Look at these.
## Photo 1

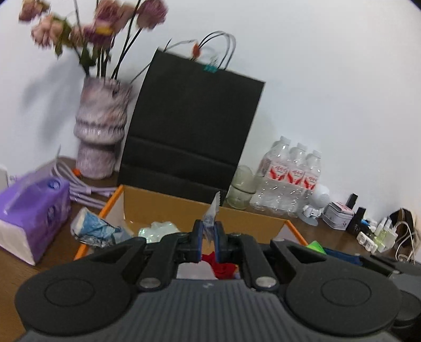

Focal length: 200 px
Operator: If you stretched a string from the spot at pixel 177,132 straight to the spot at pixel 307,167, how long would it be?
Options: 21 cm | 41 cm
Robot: 41 cm
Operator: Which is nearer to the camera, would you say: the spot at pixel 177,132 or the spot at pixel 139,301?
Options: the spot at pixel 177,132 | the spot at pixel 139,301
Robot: the spot at pixel 139,301
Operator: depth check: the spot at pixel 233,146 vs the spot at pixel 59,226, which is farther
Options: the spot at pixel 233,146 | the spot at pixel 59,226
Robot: the spot at pixel 233,146
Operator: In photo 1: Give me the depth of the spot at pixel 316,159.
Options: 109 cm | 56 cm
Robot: 56 cm
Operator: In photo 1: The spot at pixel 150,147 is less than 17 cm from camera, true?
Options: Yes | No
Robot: No
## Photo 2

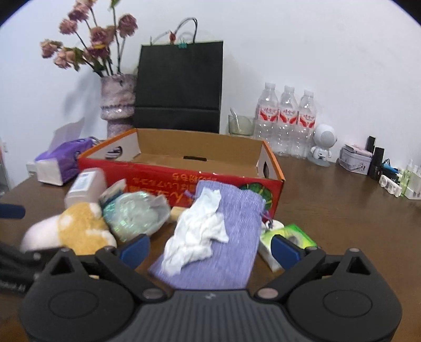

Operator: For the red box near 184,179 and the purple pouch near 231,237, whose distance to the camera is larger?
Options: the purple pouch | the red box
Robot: the red box
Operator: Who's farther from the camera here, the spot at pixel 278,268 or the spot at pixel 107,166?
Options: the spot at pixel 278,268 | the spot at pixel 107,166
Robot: the spot at pixel 107,166
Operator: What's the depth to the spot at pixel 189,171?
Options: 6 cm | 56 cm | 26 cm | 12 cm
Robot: 26 cm
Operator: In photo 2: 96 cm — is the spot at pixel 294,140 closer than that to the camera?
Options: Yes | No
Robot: Yes
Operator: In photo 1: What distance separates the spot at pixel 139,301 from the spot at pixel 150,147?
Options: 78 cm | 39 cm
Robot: 39 cm
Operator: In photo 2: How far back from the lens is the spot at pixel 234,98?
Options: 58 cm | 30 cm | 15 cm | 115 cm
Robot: 58 cm
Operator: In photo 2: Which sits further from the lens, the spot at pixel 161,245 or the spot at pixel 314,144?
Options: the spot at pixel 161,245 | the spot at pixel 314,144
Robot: the spot at pixel 314,144
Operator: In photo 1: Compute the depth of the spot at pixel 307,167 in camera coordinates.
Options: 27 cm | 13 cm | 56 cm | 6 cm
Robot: 56 cm
